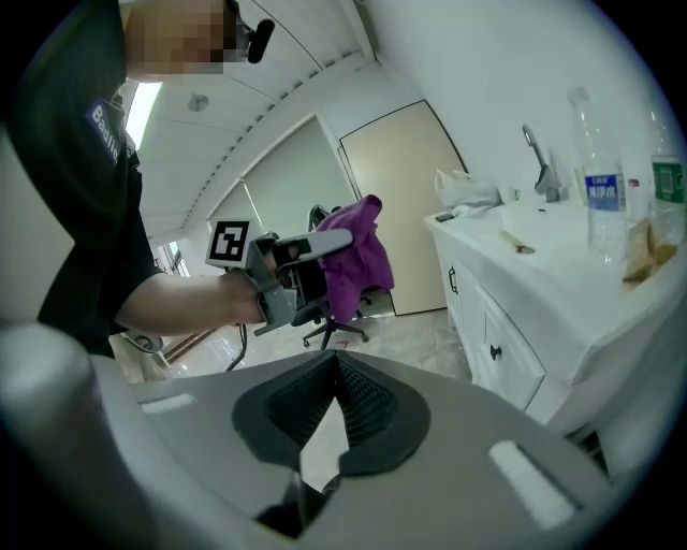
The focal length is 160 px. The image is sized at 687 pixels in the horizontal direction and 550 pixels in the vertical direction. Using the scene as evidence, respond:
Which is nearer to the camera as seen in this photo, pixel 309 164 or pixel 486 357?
pixel 486 357

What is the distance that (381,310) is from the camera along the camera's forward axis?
1.65 m

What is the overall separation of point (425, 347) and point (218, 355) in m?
2.61

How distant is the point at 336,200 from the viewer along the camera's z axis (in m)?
2.05

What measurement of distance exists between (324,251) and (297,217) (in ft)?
7.73

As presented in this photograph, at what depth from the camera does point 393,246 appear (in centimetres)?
135.3

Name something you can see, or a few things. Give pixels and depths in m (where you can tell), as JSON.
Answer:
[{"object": "cloth", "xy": [356, 256], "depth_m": 0.219}, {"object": "cabinet", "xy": [502, 334]}]

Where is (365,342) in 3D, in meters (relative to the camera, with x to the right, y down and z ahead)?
(0.182, 0.570, 1.287)

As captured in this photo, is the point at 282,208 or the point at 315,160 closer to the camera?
the point at 315,160

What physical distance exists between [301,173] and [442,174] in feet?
6.64

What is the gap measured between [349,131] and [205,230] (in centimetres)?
367.8

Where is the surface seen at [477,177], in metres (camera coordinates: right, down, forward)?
(1.002, -0.717, 0.917)

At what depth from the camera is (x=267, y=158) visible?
7.177ft

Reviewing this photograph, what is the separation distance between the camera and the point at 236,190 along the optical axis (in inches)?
101.93

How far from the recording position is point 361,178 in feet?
4.48

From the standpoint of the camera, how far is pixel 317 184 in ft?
6.77

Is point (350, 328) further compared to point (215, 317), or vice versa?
point (350, 328)

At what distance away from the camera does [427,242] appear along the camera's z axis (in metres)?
1.23
